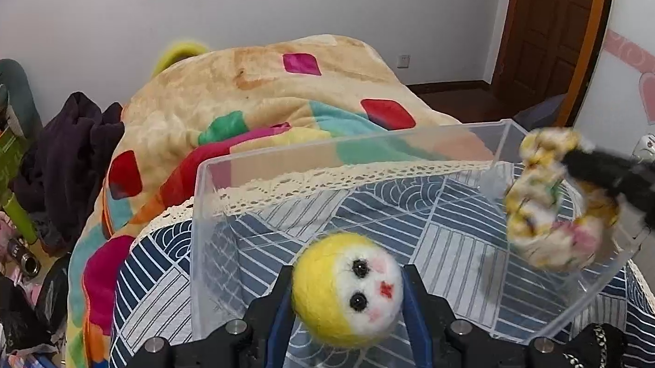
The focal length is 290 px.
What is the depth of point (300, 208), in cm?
22.9
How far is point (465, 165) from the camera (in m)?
0.254
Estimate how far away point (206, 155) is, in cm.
33.1
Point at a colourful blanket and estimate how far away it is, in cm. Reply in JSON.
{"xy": [315, 87], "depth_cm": 51.7}
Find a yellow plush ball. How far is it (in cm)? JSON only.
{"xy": [346, 287], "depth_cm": 9.4}
